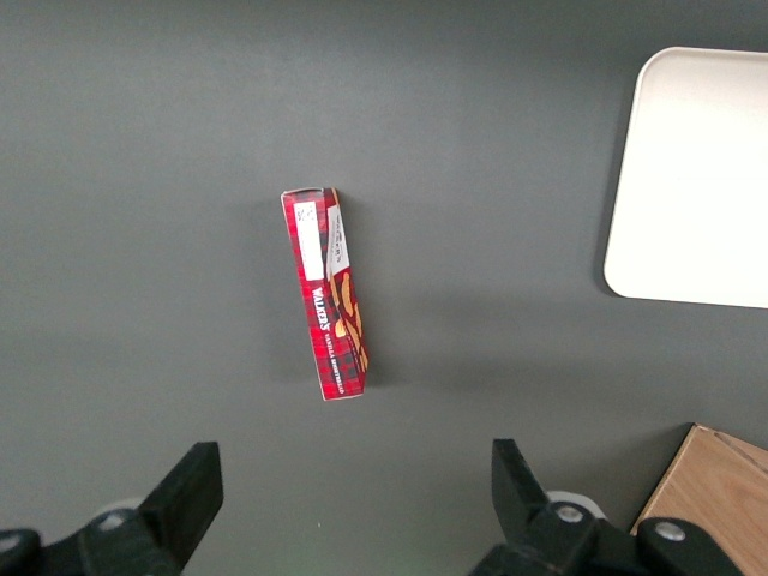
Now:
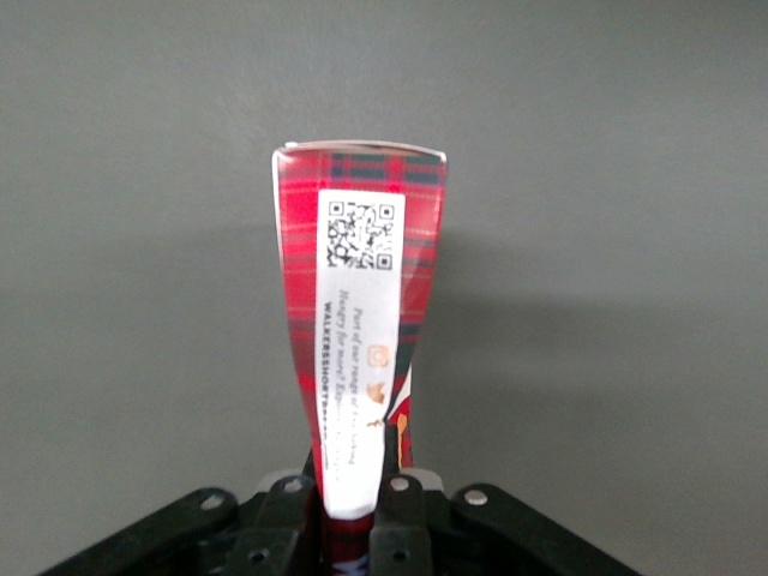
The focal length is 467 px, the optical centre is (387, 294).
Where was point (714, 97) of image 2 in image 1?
[521, 144]
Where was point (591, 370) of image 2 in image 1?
[457, 294]
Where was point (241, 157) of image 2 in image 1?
[264, 170]
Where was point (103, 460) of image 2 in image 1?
[184, 338]
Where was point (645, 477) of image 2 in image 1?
[489, 357]
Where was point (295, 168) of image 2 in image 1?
[288, 198]
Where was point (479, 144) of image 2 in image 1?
[393, 166]
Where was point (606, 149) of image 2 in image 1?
[463, 170]
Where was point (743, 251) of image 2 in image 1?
[540, 229]
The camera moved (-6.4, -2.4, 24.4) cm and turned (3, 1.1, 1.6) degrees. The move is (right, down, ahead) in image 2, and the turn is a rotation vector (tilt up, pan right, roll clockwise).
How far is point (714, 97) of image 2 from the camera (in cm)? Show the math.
Match in image 1: (521, 144)
Lens distortion: small
With the camera's turn undone = (521, 144) rotated by (-3, -1.1, -1.6) degrees = (506, 168)
Parallax in x = 506 - 714 = -208 px
Pixels from centre = 506 - 387 = 119 px
Depth = (focal length * move right - pixels from centre * move ahead) / parallax = (467 * (-6.4) - 119 * 24.4) / (-208) = (-2988.8 - 2903.6) / (-208) = -5892.4 / (-208) = 28.3 cm
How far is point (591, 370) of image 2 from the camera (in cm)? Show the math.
Match in image 1: (457, 294)
Lens distortion: small
With the camera's turn undone = (457, 294) rotated by (-3, -1.1, -1.6) degrees = (448, 317)
Parallax in x = 448 - 591 = -143 px
Pixels from centre = 448 - 387 = 61 px
Depth = (focal length * move right - pixels from centre * move ahead) / parallax = (467 * (-6.4) - 61 * 24.4) / (-143) = (-2988.8 - 1488.4) / (-143) = -4477.2 / (-143) = 31.3 cm
